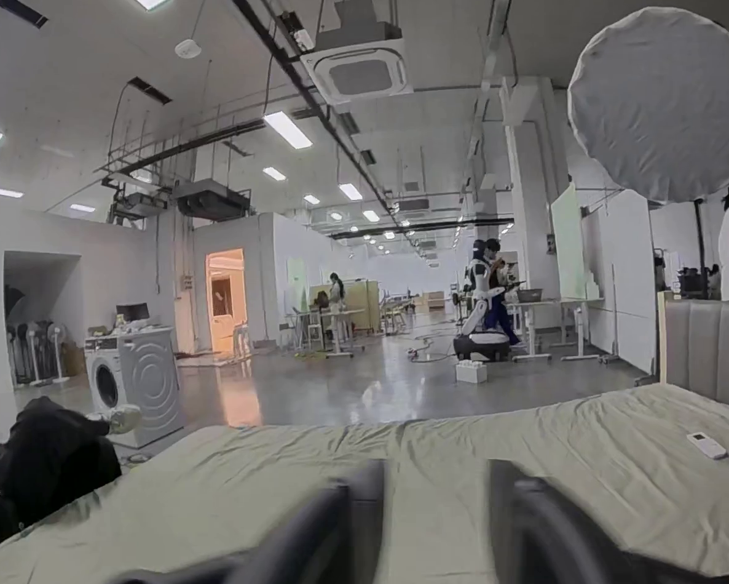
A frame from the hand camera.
### Tell me the distance from the viewpoint to the point at (x=376, y=316). Report lengths in feet.
24.8 ft

### Depth reading at the point at (x=311, y=177) in feet?
28.1 ft

### farther from camera: the point at (x=469, y=186) or the point at (x=362, y=52)?
the point at (x=469, y=186)

